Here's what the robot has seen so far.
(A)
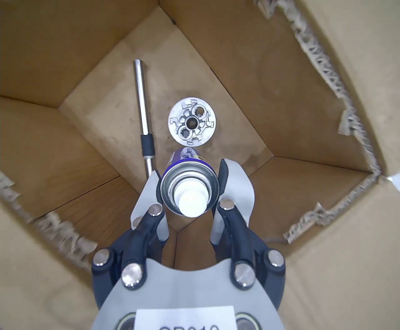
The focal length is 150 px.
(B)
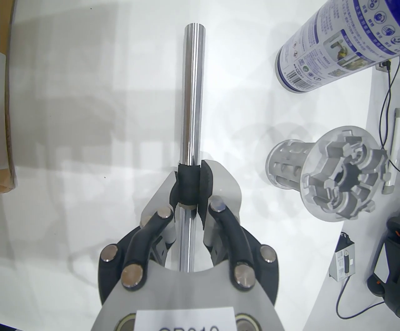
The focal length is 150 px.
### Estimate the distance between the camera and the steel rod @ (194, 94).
Relative to the camera, the steel rod @ (194, 94) sits at a depth of 5.0 in.

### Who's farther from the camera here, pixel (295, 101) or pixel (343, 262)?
Of the pair pixel (295, 101) and pixel (343, 262), the one farther out is pixel (343, 262).

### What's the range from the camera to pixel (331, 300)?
The camera is separated from pixel (331, 300) by 36.4 in.

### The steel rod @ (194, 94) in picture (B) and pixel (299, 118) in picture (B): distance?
The vector from the steel rod @ (194, 94) in picture (B) to pixel (299, 118) in picture (B) has a length of 4.1 in.

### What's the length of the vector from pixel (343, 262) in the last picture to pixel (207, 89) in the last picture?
The 3D distance between pixel (343, 262) in the last picture and pixel (207, 89) in the last picture comes to 46.7 in.

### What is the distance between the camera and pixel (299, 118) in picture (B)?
From the lens, pixel (299, 118) in picture (B) is about 5.5 in away.

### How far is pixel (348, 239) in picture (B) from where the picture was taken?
The distance between the camera and pixel (348, 239) in picture (B) comes out to 30.1 in.

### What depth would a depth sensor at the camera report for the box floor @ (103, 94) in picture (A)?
The depth of the box floor @ (103, 94) in picture (A) is 9.0 in.

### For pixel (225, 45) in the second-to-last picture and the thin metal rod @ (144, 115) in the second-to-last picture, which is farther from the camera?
Between pixel (225, 45) in the second-to-last picture and the thin metal rod @ (144, 115) in the second-to-last picture, the one lying at greater depth is the thin metal rod @ (144, 115) in the second-to-last picture.

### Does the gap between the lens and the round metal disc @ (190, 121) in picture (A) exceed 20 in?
Nope

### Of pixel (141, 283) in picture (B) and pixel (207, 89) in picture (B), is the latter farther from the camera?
Yep

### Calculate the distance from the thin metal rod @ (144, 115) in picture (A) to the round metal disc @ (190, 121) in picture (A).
The round metal disc @ (190, 121) in picture (A) lies at a distance from the thin metal rod @ (144, 115) in picture (A) of about 2.9 in.

